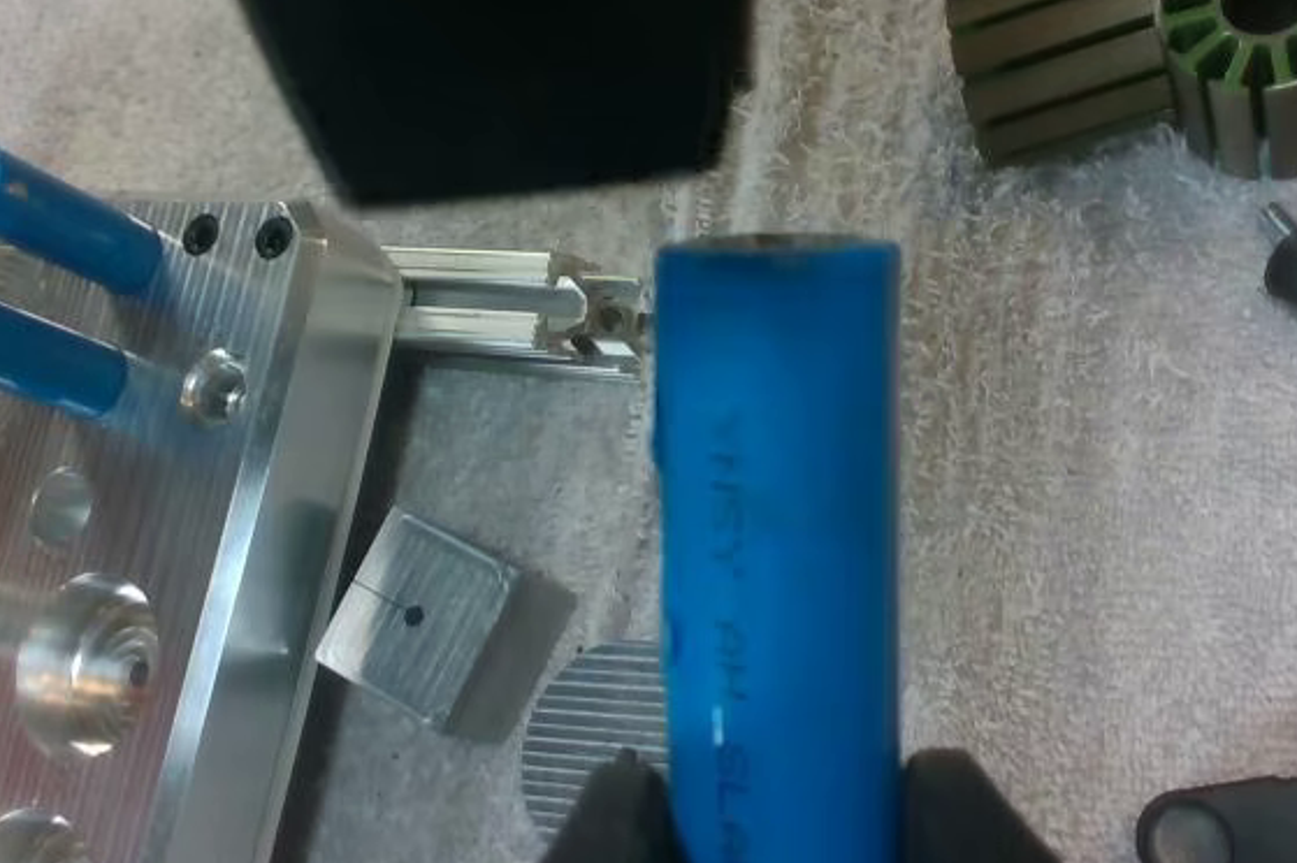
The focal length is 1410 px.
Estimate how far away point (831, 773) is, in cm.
8.8
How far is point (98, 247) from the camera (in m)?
0.324
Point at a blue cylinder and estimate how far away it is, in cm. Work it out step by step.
Pixel: (776, 330)
Edges: (664, 599), (896, 599)
Apparent span = 896 - 664 = 232 px
True span: about 1.5 cm
Distance from the camera = focal length * true span / apparent span = 1410 * 1.5 / 232 = 9.1 cm
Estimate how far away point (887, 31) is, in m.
0.344
